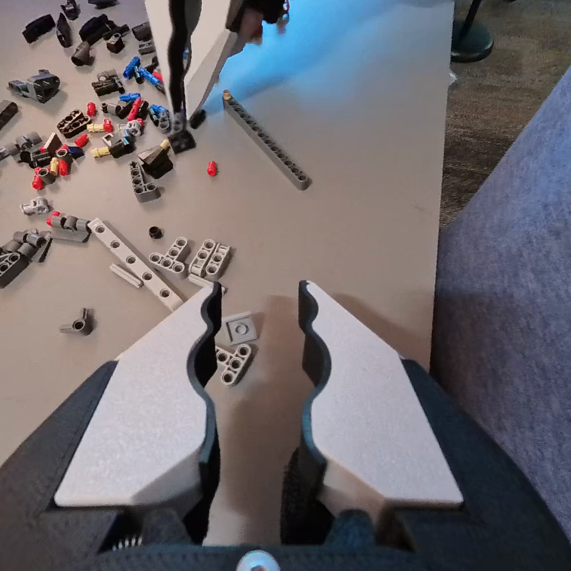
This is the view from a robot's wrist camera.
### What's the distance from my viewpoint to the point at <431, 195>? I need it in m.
I'd estimate 0.248 m.

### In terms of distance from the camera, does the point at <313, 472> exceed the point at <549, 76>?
no

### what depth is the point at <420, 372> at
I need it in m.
Roughly 0.090 m.

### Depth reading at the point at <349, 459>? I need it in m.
It's 0.066 m away.

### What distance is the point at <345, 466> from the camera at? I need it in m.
0.065 m from the camera.

